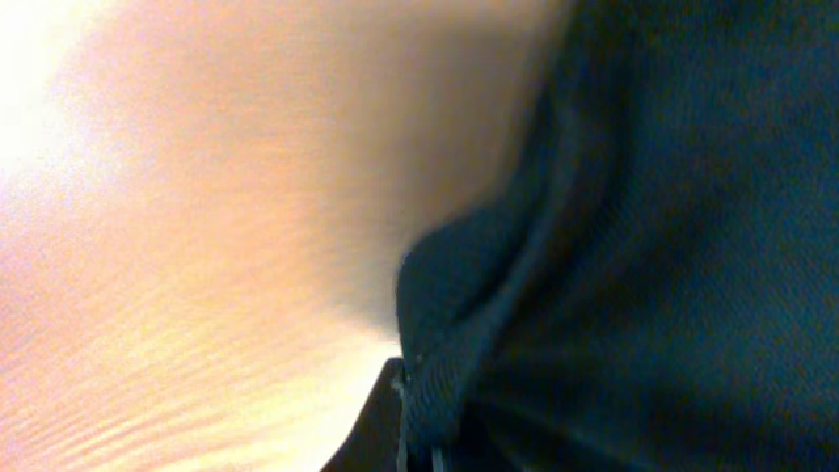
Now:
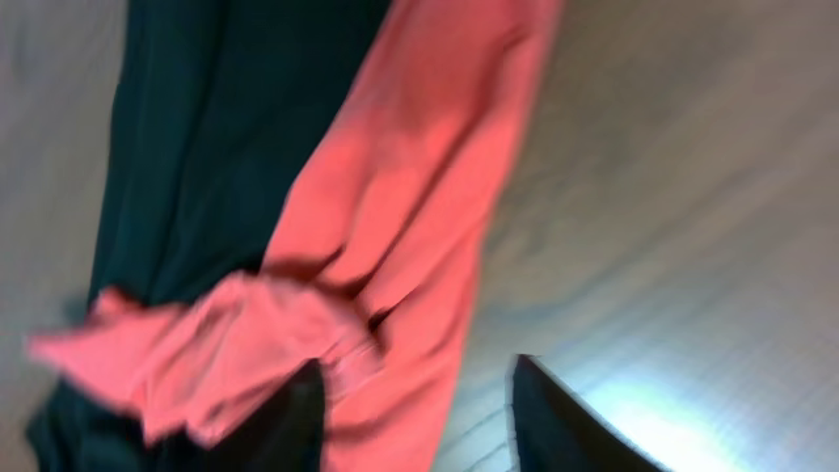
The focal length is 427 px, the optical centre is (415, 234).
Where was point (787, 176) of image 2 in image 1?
out of view
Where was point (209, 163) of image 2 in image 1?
out of view
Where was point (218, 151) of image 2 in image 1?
out of view
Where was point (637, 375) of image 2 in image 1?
out of view
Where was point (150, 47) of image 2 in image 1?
out of view
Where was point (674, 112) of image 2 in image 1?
out of view
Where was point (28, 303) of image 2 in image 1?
out of view
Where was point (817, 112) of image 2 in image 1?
out of view
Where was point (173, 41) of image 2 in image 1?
out of view
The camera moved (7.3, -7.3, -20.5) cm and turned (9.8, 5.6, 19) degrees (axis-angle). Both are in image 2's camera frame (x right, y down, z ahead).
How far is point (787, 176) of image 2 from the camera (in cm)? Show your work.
Match in image 1: out of view, so can't triangulate
Depth ≈ 24.0 cm
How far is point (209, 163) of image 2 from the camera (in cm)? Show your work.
Match in image 1: out of view, so can't triangulate
Depth ≈ 33.7 cm
